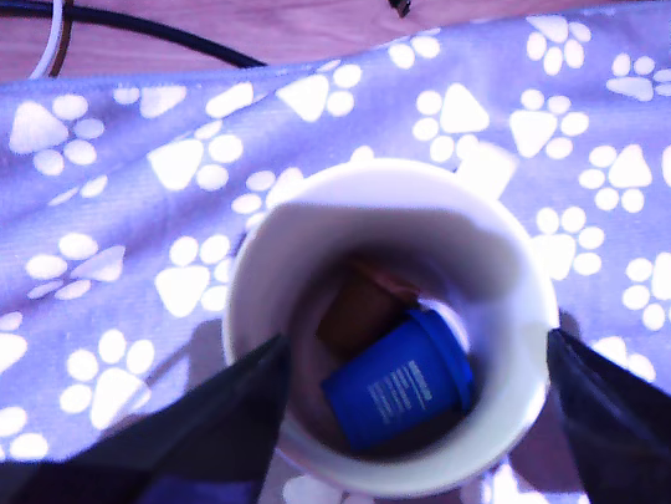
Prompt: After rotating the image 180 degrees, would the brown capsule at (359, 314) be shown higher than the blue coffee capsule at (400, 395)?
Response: No

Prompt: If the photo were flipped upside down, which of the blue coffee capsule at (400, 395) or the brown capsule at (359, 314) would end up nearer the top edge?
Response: The blue coffee capsule

